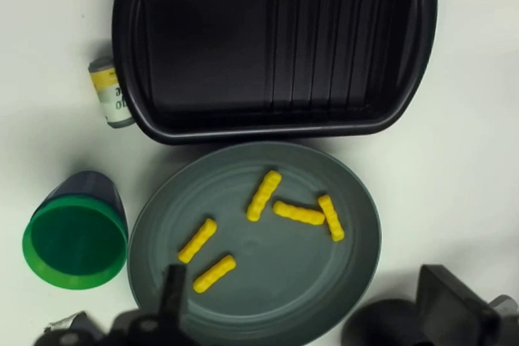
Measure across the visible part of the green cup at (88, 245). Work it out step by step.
Actual size ≈ 8.6 cm
Edges: (47, 196), (114, 276)
Apparent size = √((114 − 47)² + (276 − 196)²) = 104 px
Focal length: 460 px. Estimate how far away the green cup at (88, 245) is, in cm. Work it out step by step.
Distance = focal length × actual size / apparent size = 460 × 8.6 / 104 = 38.0 cm
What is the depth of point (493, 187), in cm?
49.0
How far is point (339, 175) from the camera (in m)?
0.43
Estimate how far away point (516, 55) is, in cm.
42.4
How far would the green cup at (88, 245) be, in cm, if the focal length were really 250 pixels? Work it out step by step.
Distance = focal length × actual size / apparent size = 250 × 8.6 / 104 = 20.7 cm
